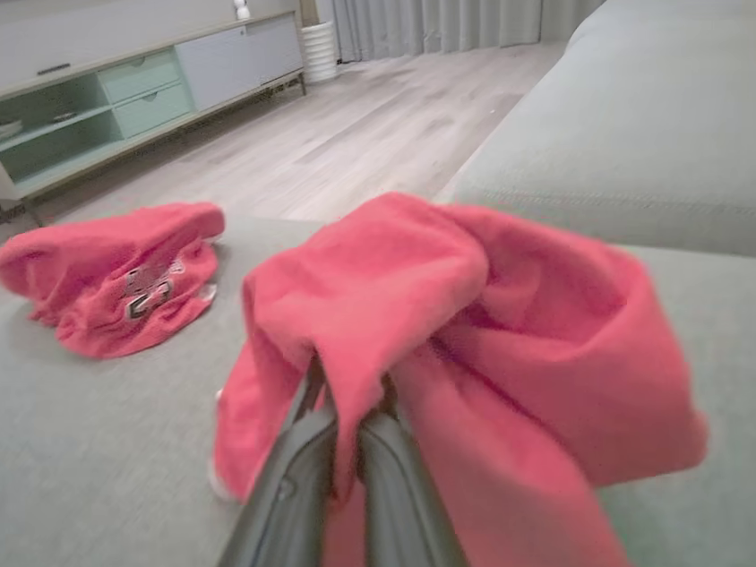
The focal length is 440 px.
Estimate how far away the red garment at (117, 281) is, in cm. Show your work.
Real span: about 10.8 cm
Edge pixels: (105, 219), (131, 352)
Apparent span = sqrt((131 - 105)^2 + (352 - 219)^2) = 136 px
Distance from the camera = focal length * real span / apparent span = 440 * 10.8 / 136 = 34.9 cm
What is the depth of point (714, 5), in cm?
122.9
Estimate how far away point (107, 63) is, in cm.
186.3
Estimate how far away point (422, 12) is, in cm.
336.4
